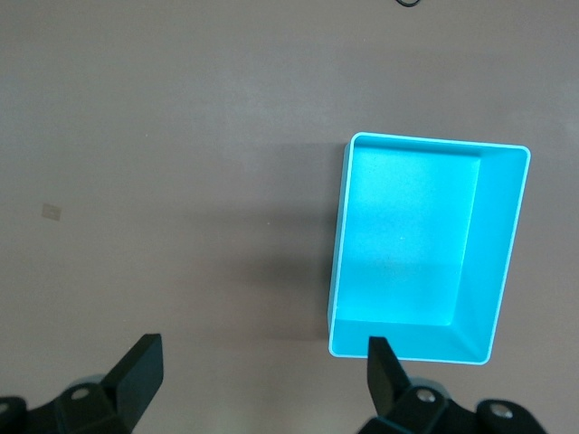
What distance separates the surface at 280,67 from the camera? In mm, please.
It's about 530 millimeters away.
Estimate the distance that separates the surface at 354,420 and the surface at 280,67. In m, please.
I get 0.626 meters.
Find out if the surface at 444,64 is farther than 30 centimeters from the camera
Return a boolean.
true
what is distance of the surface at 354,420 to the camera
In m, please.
The depth is 0.639 meters.
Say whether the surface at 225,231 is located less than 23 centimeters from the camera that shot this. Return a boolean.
false
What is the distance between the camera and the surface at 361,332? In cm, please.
56.9 centimeters from the camera.
